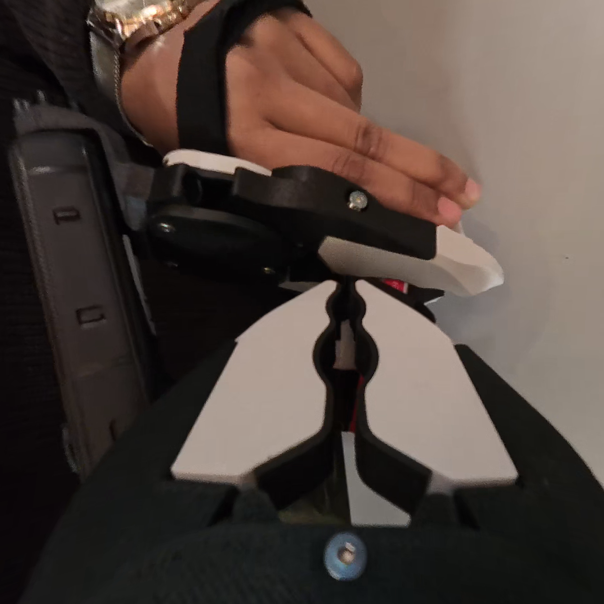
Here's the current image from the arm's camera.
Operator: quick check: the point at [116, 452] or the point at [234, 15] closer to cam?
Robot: The point at [116, 452].
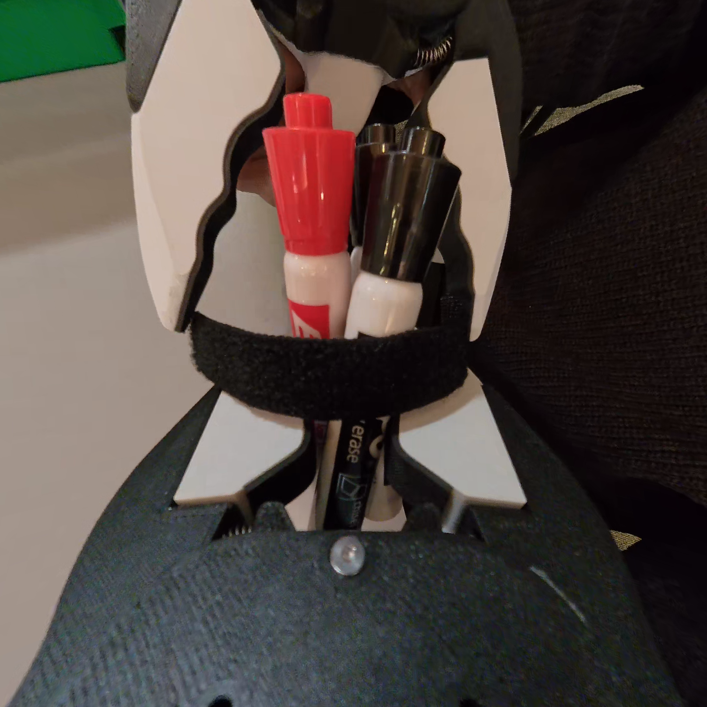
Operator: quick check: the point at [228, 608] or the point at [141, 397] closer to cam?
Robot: The point at [228, 608].
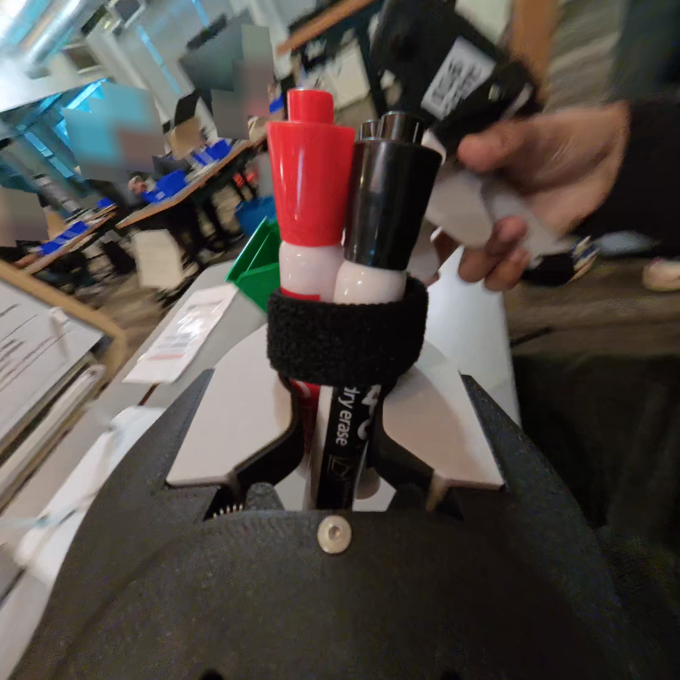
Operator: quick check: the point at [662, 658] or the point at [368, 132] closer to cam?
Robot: The point at [368, 132].
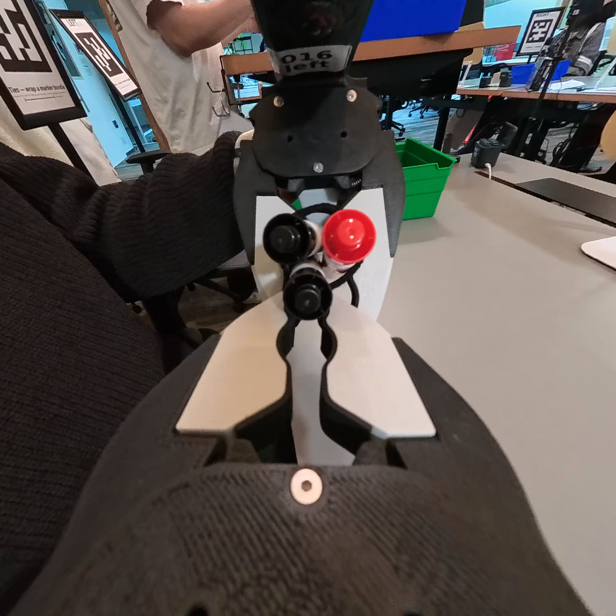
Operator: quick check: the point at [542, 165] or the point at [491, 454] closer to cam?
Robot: The point at [491, 454].
